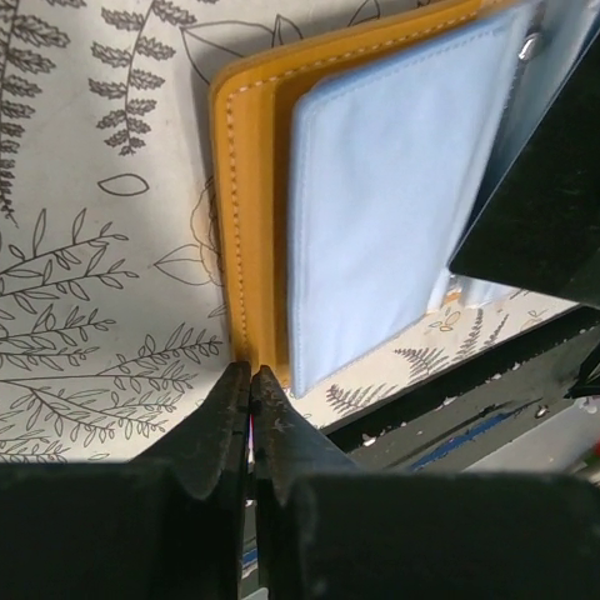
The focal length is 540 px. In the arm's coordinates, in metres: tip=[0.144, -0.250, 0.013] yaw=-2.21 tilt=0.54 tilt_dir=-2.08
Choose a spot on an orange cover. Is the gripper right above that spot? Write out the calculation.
Orange cover: at (259, 88)
Spot straight below the gripper: (239, 361)
Offset right in the picture ≈ 0.003 m
Offset up in the picture ≈ 0.080 m
Picture right, in the arm's axes = (cos(yaw), sin(yaw)) = (cos(-2.21), sin(-2.21)) = (-0.597, -0.803)
Picture up, in the arm's axes = (-sin(yaw), cos(yaw)) = (0.803, -0.597)
Move = offset right × picture right + offset up × picture up = 0.003 × (-0.597, -0.803) + 0.080 × (0.803, -0.597) = (0.062, -0.050) m
Goal = tip + move = (0.144, -0.250) + (0.062, -0.050) = (0.206, -0.300) m
Length of the move = √(0.062² + (-0.050)²) = 0.080 m
Lined up (within 0.02 m)? 0.080 ≥ 0.02, so no
